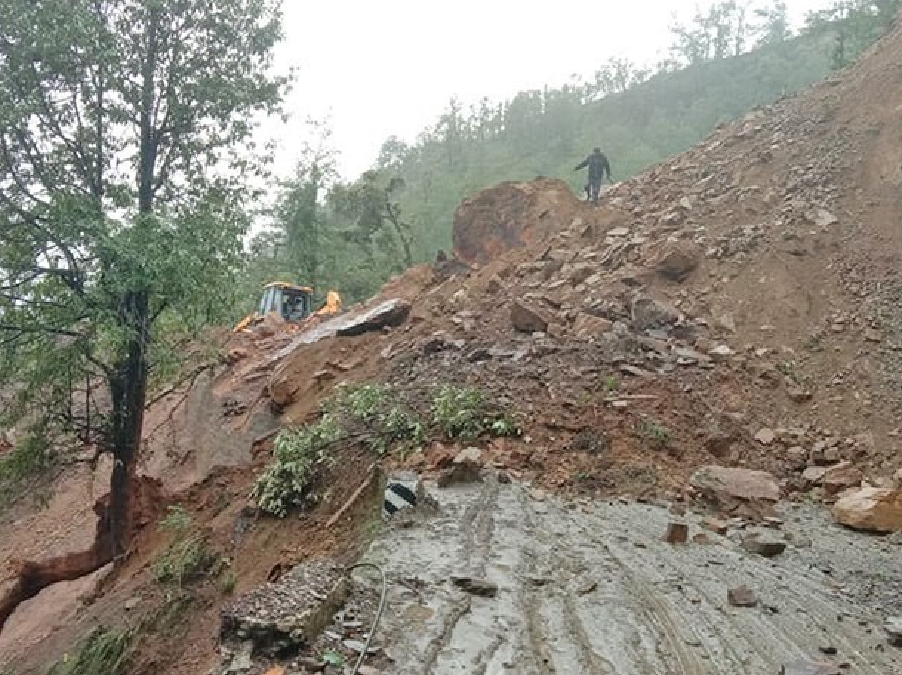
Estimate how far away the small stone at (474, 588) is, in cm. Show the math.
Edge pixels: (451, 582), (499, 590)
Physical size ≈ 25.7 cm
Size in the image = √((499 - 451)² + (590 - 582)²) = 49 px
Focal length ≈ 730 px
Distance from the camera = focal length · physical size / size in the image = 730 · 25.7 / 49 = 382.9 cm
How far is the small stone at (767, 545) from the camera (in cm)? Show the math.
Edge pixels: (743, 538), (784, 551)
Physical size ≈ 27.4 cm
Size in the image = √((784 - 743)² + (551 - 538)²) = 43 px
Distance from the camera = focal length · physical size / size in the image = 730 · 27.4 / 43 = 465.2 cm
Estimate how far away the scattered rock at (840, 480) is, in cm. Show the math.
Edge pixels: (819, 486), (861, 470)
Physical size ≈ 36.2 cm
Size in the image = √((861 - 819)² + (486 - 470)²) = 45 px
Distance from the camera = focal length · physical size / size in the image = 730 · 36.2 / 45 = 587.2 cm
